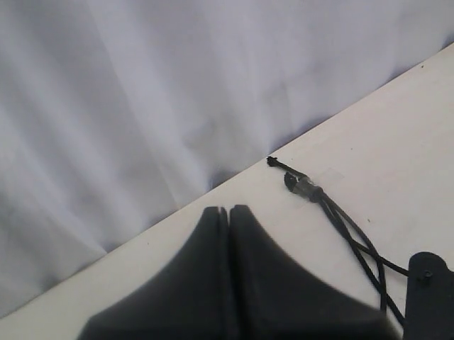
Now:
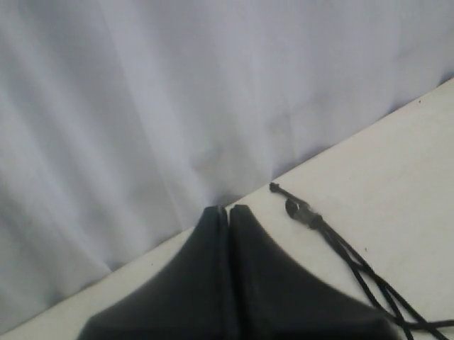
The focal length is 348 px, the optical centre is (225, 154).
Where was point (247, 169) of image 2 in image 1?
[244, 144]
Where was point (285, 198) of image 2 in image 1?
[284, 172]
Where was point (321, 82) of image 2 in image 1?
[320, 48]
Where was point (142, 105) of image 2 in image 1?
[127, 78]
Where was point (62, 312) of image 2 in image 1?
[58, 296]
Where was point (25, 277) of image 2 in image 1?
[16, 263]
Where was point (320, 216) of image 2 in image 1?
[321, 189]
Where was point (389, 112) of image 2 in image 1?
[390, 78]
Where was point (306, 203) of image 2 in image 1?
[306, 176]
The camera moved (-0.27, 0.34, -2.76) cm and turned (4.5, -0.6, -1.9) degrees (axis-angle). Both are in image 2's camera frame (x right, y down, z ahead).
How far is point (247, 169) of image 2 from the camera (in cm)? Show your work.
Match in image 1: (244, 144)
Lens distortion: small
Without the rotation = (244, 144) rotated by (-4.5, 0.6, 1.9) degrees = (248, 172)
Shift in y = 172 - 169 = 3 px, too small to triangulate
Depth by eye ≈ 63.1 cm
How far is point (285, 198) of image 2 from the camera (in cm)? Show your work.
Match in image 1: (284, 172)
Lens distortion: small
Without the rotation = (284, 172) rotated by (-4.5, 0.6, 1.9) degrees = (287, 202)
Shift in y = 202 - 198 = 4 px, too small to triangulate
Depth by eye ≈ 61.7 cm
